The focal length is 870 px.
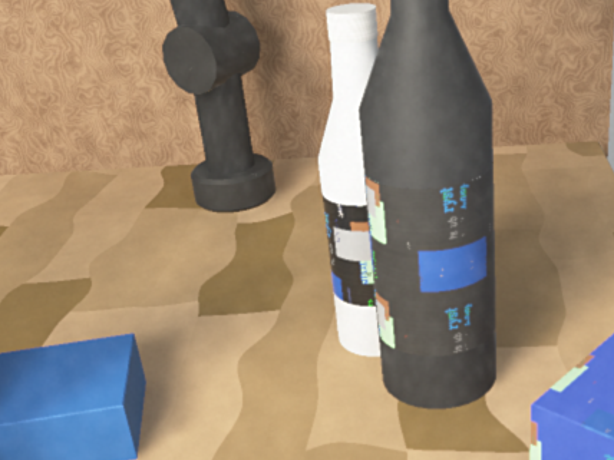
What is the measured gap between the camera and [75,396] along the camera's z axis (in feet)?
1.736

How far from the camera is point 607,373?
16.70 inches

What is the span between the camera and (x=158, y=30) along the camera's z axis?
940mm

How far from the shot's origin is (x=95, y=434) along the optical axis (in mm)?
520

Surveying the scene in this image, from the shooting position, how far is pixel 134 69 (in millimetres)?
961

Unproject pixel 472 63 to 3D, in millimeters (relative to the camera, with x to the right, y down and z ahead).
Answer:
(91, -91, 476)

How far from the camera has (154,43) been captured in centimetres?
94.6

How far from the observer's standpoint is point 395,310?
20.56 inches

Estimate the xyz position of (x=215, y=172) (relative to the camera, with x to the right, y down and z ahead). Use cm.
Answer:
(-8.8, -5.5, 86.3)

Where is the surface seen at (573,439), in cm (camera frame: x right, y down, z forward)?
(12.5, 9.8, 39.8)

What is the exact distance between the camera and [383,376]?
565 millimetres

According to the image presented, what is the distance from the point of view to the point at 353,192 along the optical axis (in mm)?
552
